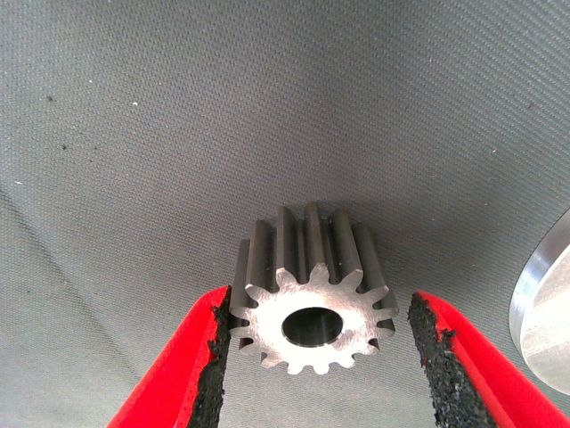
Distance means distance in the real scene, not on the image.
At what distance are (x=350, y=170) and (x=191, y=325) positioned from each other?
0.172ft

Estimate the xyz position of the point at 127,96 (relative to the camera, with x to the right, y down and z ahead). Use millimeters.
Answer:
(-36, -27, 77)

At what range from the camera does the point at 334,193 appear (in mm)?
91

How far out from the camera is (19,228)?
0.10 meters

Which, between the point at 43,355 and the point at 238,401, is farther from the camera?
the point at 238,401

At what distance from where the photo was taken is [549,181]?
9.1 cm

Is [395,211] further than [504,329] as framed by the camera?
No

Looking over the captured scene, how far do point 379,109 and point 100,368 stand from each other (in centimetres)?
13.7

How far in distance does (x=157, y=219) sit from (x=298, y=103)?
50mm

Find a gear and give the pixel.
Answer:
(309, 308)

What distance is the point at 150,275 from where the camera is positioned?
107 mm

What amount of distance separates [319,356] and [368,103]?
0.210 feet

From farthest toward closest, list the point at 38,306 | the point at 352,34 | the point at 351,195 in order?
the point at 38,306
the point at 351,195
the point at 352,34

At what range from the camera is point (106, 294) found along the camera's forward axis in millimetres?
111

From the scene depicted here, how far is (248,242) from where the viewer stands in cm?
9.8

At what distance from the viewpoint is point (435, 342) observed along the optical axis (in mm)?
77

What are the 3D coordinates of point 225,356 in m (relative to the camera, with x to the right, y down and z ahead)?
(-0.015, 0.033, 0.082)

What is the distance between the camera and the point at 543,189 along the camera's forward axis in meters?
0.09
